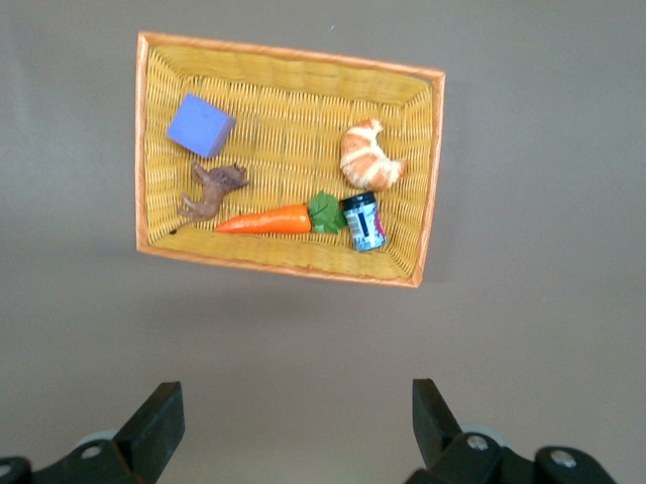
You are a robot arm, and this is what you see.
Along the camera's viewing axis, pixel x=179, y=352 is 0.609 meters out.
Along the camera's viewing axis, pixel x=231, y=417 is 0.623 meters out.
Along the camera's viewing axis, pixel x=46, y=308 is 0.603 meters out.
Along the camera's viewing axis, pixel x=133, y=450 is 0.112 meters out.
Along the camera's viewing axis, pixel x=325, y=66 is 0.489 meters out.
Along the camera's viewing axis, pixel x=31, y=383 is 0.620 meters out.
